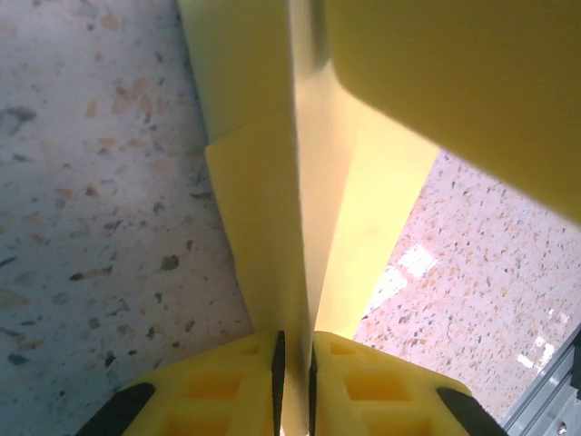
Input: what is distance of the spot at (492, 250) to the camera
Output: approx. 6 in
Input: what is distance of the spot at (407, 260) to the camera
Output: approx. 5 in
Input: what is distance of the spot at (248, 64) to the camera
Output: approx. 3 in
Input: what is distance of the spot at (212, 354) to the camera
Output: approx. 3 in
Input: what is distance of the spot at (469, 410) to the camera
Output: approx. 2 in
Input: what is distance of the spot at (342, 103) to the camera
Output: approx. 3 in
